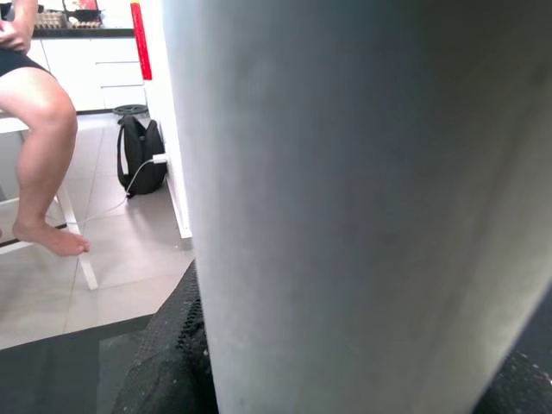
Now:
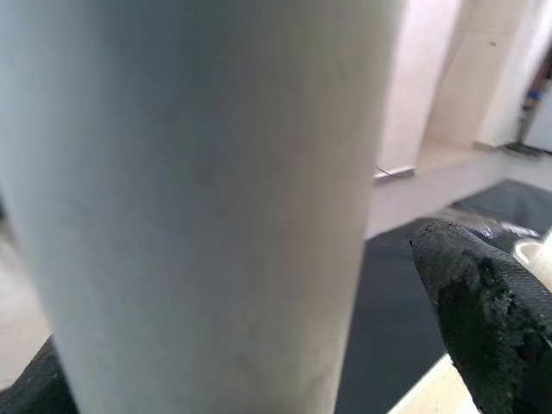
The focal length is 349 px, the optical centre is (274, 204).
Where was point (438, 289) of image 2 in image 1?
on the gripper
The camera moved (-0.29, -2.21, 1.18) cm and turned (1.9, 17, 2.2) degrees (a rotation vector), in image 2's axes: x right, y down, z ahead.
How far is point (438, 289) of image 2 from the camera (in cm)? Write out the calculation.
Match in image 1: it moves with the camera, so can't triangulate
Estimated depth ≈ 7.7 cm
